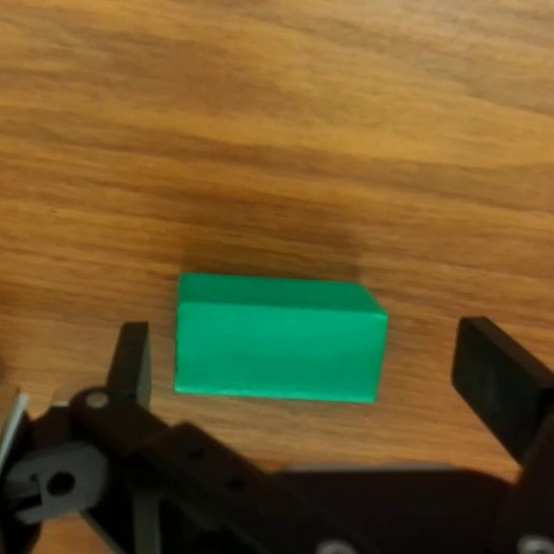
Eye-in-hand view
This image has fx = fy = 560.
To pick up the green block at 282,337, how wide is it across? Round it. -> 4 centimetres
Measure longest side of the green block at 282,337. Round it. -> 6 centimetres
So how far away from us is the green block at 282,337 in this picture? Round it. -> 16 centimetres
